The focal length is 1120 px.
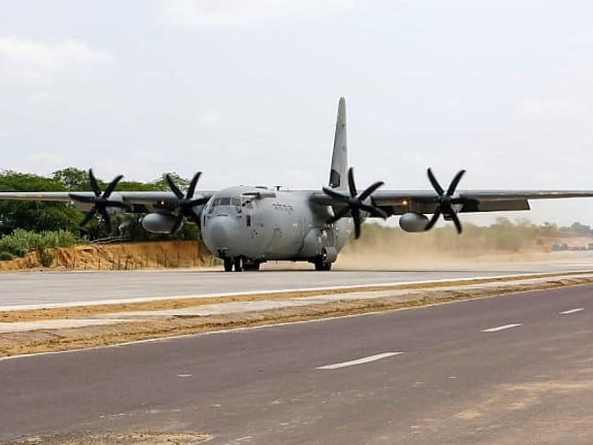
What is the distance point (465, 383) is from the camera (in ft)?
37.8

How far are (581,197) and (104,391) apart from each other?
5166 cm

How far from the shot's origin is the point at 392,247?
257 feet

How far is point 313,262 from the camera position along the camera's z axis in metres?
66.4

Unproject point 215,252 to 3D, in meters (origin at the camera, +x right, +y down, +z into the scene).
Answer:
(-4.21, 1.54, 57.83)

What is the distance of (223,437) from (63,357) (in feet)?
23.0

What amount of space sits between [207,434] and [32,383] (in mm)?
4079

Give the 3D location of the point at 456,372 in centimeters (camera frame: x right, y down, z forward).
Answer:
(180, 169, 1260)

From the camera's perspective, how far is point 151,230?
6151 centimetres

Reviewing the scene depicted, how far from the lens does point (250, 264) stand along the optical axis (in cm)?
6200

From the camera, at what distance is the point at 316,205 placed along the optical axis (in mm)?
64627

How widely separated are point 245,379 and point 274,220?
46823 mm

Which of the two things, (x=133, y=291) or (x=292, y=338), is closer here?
(x=292, y=338)

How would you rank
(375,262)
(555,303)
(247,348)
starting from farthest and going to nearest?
1. (375,262)
2. (555,303)
3. (247,348)

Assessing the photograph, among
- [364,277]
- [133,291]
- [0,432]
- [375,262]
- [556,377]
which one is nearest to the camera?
[0,432]

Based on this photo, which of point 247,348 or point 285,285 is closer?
point 247,348

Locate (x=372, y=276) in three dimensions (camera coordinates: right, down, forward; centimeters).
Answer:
(342, 244, 5036)

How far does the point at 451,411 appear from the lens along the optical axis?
9529 millimetres

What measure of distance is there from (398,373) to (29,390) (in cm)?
405

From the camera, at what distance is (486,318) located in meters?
23.1

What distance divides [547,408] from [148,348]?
7.75 meters

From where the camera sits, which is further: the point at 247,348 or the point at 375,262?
the point at 375,262

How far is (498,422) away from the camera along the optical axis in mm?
8842
